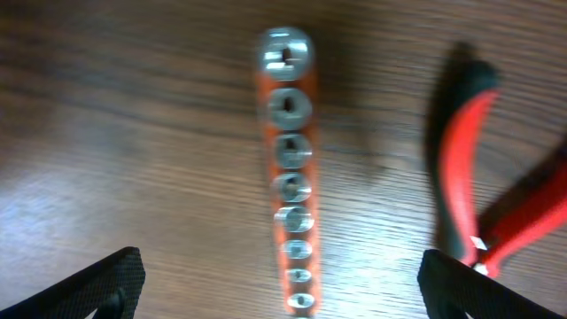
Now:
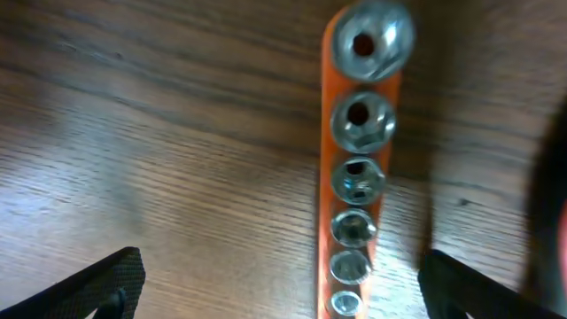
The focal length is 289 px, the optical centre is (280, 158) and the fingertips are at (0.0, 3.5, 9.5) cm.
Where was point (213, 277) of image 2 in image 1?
[197, 253]
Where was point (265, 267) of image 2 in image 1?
[237, 238]
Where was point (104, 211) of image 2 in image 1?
[103, 203]
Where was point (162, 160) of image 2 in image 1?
[149, 156]
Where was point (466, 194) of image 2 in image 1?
[382, 162]
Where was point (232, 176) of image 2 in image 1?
[204, 164]
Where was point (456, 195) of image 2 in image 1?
[375, 163]
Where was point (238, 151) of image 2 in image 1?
[207, 143]
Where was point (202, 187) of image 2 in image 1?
[181, 175]
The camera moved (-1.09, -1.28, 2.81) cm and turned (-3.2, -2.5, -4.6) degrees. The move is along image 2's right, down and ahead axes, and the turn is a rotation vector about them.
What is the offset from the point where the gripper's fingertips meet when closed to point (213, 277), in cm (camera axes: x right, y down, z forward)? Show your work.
Match in image 1: (197, 253)
Lens distortion: small
Without the rotation = (197, 253) rotated by (3.2, 2.5, 4.6) degrees = (205, 228)
Parallax in y = 228 - 277 = -49 px
Pixels from centre = 228 - 158 = 70 px
Depth = (focal length * move down - pixels from centre * move ahead) / parallax = (289 * (-1.28) - 70 * 2.81) / (-49) = (-369.92 - 196.7) / (-49) = -566.62 / (-49) = 11.6 cm
Right of the camera = (x - centre x) * depth / focal length = (213 - 280) * 11.6 / 289 = -2.7 cm
Down from the camera = (y - centre y) * depth / focal length = (277 - 158) * 11.6 / 289 = 4.8 cm
Offset = (right, down, depth) - fingertips = (-2.7, 4.8, 11.6) - (0.0, 3.5, 9.5) = (-2.7, 1.3, 2.1) cm
Between the fingers? no
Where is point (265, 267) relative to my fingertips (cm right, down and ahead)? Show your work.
Match in image 1: (237, 238)
Lens distortion: small
Without the rotation = (237, 238) rotated by (3.2, 2.5, 4.6) degrees = (245, 217)
Parallax in y = 217 - 267 = -50 px
Pixels from centre = 217 - 158 = 59 px
Depth = (focal length * move down - pixels from centre * move ahead) / parallax = (289 * (-1.28) - 59 * 2.81) / (-50) = (-369.92 - 165.79) / (-50) = -535.71 / (-50) = 10.7 cm
Right of the camera = (x - centre x) * depth / focal length = (265 - 280) * 10.7 / 289 = -0.6 cm
Down from the camera = (y - centre y) * depth / focal length = (267 - 158) * 10.7 / 289 = 4.0 cm
Offset = (right, down, depth) - fingertips = (-0.6, 4.0, 10.7) - (0.0, 3.5, 9.5) = (-0.6, 0.5, 1.2) cm
Between the fingers? maybe
